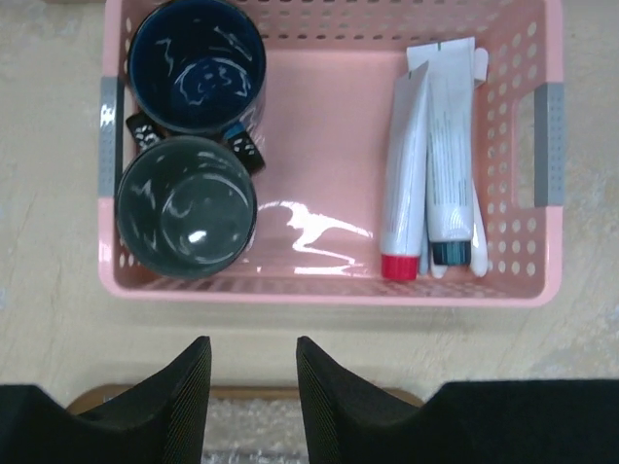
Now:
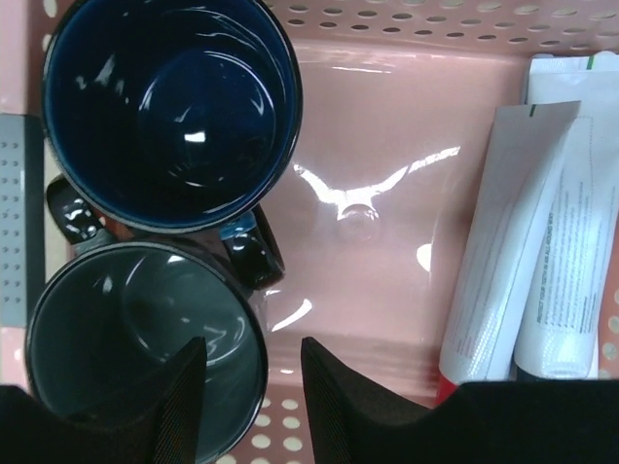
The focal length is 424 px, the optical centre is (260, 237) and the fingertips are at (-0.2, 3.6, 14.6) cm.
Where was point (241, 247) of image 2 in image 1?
[239, 148]
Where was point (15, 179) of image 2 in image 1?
[110, 112]
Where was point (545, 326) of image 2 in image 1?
[439, 205]
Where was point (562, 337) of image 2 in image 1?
[450, 210]
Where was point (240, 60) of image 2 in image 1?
[233, 63]
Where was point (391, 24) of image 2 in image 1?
[320, 33]
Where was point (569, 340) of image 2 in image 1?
[455, 212]
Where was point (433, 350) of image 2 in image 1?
[374, 241]
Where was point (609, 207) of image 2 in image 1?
[463, 125]
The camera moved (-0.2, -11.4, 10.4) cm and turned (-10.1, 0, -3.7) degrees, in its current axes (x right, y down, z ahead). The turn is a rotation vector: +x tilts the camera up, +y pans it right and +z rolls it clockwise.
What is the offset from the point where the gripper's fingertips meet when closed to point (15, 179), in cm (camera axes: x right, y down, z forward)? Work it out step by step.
In image 1: (110, 112)
Lens distortion: small
With the camera's turn undone = (110, 112) rotated by (10.1, 0, 3.7) degrees = (110, 15)
Parallax in y = 15 - 179 = -164 px
Pixels from centre = 15 - 237 = -222 px
Depth = (focal length * move down - pixels from centre * move ahead) / parallax = (424 * (-11.4) - (-222) * 10.4) / (-164) = (-4833.6 - (-2308.8)) / (-164) = -2524.8 / (-164) = 15.4 cm
Right of the camera = (x - centre x) * depth / focal length = (15 - 260) * 15.4 / 424 = -8.9 cm
Down from the camera = (y - centre y) * depth / focal length = (179 - 237) * 15.4 / 424 = -2.1 cm
From the fingertips = (right, down, depth) - fingertips = (-8.9, -2.1, 15.4) - (-0.2, 3.6, 14.6) = (-8.7, -5.7, 0.8) cm
Between the fingers? no
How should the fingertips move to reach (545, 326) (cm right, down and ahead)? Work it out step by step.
In image 1: (439, 205)
Lens distortion: small
With the camera's turn undone = (439, 205) rotated by (10.1, 0, 3.7) degrees = (448, 140)
Parallax in y = 140 - 326 = -186 px
Pixels from centre = 140 - 237 = -97 px
Depth = (focal length * move down - pixels from centre * move ahead) / parallax = (424 * (-11.4) - (-97) * 10.4) / (-186) = (-4833.6 - (-1008.8)) / (-186) = -3824.8 / (-186) = 20.6 cm
Right of the camera ~ 14.1 cm
Down from the camera ~ 4.3 cm
From the fingertips = (right, down, depth) - fingertips = (14.1, 4.3, 20.6) - (-0.2, 3.6, 14.6) = (14.3, 0.7, 6.0) cm
Between the fingers? no
